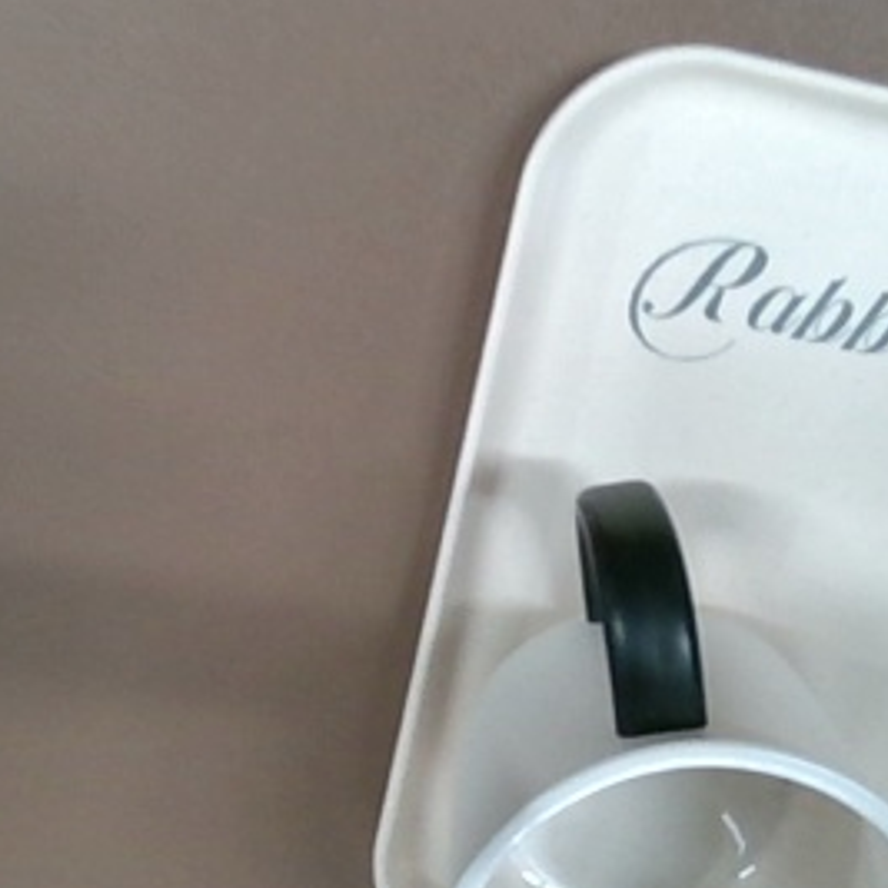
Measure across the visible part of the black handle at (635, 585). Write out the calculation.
Actual span ≈ 4.8 cm
Edge pixels: (618, 482), (660, 731)
Apparent span = √((660 − 618)² + (731 − 482)²) = 253 px
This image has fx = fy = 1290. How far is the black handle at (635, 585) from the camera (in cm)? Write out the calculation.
Distance from the camera = focal length × actual span / apparent span = 1290 × 4.8 / 253 = 24.5 cm
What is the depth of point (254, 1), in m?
0.263
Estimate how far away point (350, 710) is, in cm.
30.8
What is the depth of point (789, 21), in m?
0.264
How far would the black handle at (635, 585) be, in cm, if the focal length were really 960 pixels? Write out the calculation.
Distance from the camera = focal length × actual span / apparent span = 960 × 4.8 / 253 = 18.2 cm
